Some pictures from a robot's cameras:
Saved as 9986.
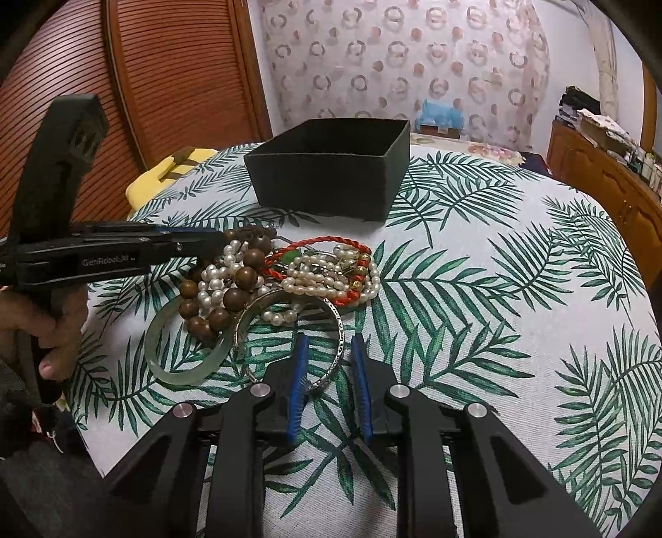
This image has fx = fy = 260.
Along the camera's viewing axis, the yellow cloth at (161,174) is 0.58 meters out.
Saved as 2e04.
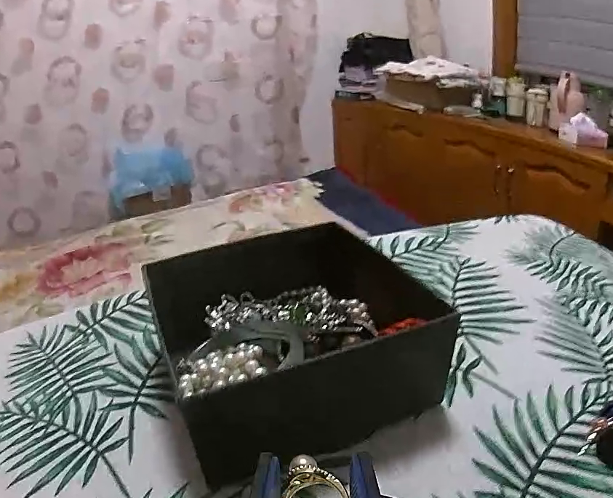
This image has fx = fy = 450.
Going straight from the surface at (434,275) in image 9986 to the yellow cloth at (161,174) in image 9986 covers 0.76 meters.
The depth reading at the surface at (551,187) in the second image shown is 1.30 meters.
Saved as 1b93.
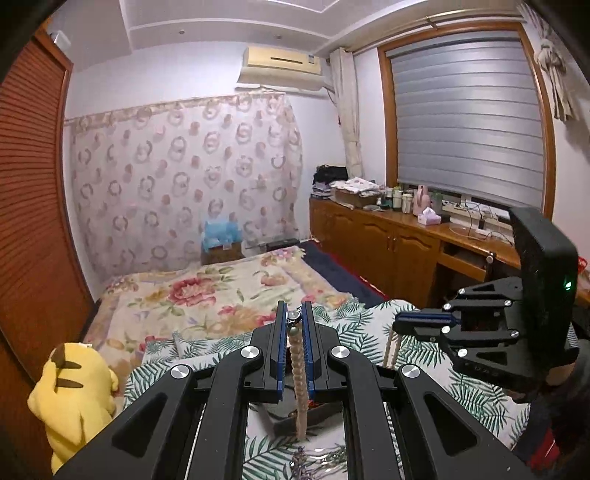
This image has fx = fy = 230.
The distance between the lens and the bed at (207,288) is 1.19 meters.
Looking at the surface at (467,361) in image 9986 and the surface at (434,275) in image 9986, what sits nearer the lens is the surface at (467,361) in image 9986.
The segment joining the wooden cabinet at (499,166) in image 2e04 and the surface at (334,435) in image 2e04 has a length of 1.51 meters.
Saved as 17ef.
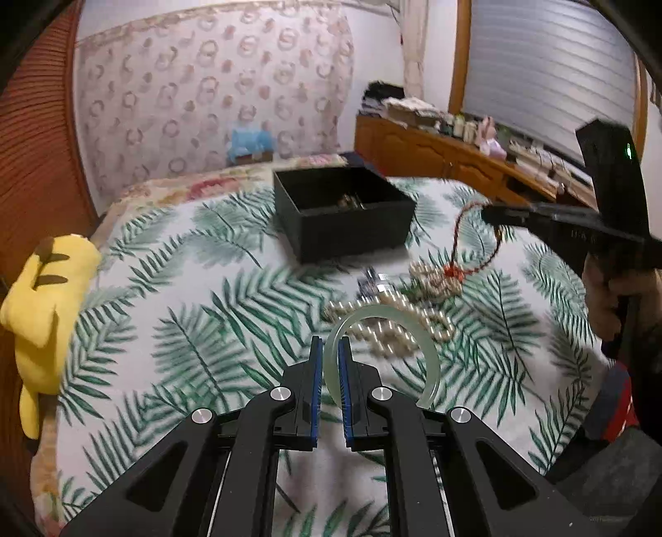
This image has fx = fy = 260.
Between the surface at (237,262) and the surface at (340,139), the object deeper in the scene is the surface at (340,139).
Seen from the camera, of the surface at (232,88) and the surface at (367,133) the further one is the surface at (367,133).
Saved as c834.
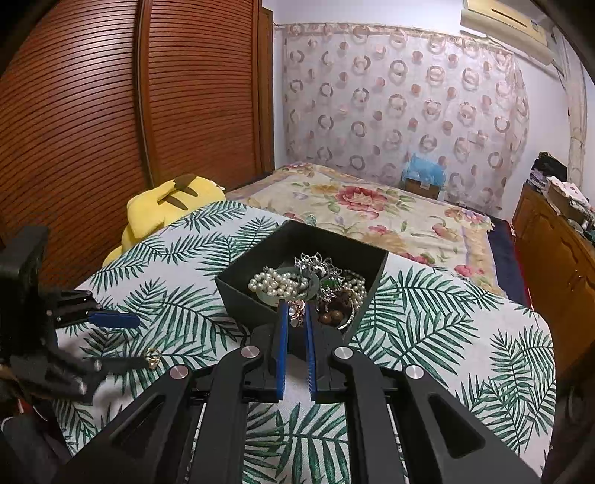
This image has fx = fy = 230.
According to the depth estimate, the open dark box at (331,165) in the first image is 0.18 meters from the camera.
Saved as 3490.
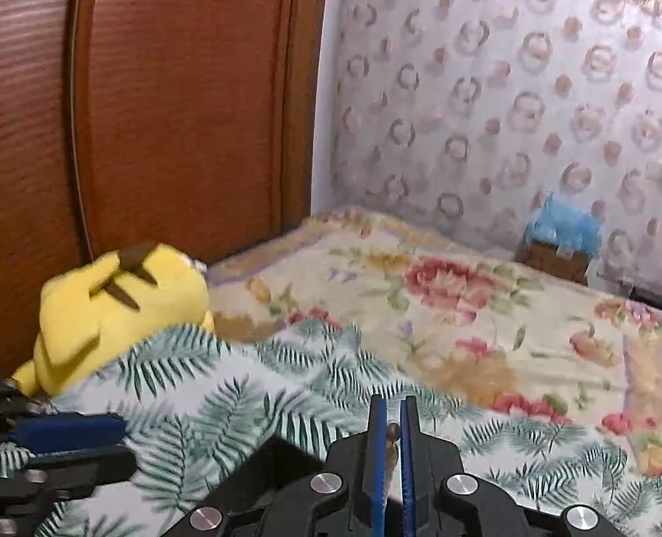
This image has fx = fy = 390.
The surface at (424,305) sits 1.01 meters from the camera.
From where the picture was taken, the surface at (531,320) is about 0.95 meters away.
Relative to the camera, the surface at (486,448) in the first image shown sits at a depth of 0.05 meters.
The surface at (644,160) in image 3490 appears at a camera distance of 1.34 meters.
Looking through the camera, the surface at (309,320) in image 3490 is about 0.91 meters away.
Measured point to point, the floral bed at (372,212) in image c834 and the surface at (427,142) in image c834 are 1.20 meters apart.
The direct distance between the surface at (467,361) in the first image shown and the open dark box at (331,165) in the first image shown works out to 0.16 meters.
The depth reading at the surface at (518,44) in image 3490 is 1.50 meters.
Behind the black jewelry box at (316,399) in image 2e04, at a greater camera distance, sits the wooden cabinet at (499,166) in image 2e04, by 1.31 meters.
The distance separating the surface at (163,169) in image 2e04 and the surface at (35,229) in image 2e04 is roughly 0.66 meters.
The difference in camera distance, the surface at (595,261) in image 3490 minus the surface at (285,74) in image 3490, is 0.45 meters.
